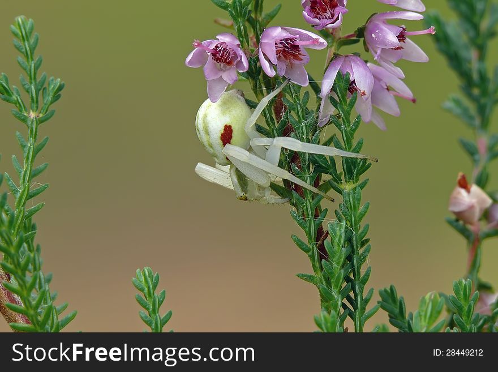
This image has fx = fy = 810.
(1) Estimate depth: the pink heather flower @ (355, 85). Use cm.
Solution: Roughly 7.5 cm from the viewpoint.
(2) how far away is the surface at (249, 140) from the camera in this shot
Use cm.
Solution: The depth is 8.5 cm.
(3) distance camera the goldenrod crab spider @ (249, 148)
Use cm.
Solution: Estimated at 8.8 cm.
(4) Can you tell how far the pale pink bud @ (468, 201) is from the camera? Use cm.
Solution: Around 7.8 cm.
(5) depth of the surface at (149, 296)
Use cm.
Solution: Roughly 7.1 cm from the viewpoint.
(6) Work out how far the goldenrod crab spider @ (249, 148) is from the surface at (249, 140). Use cm.
Solution: My estimate is 0.3 cm.
(7) The surface at (213, 64) — depth? Use cm.
Solution: Maybe 7.5 cm.
(8) what's the real distance the pale pink bud @ (468, 201) to the surface at (213, 64)
Use cm.
Solution: ~2.8 cm
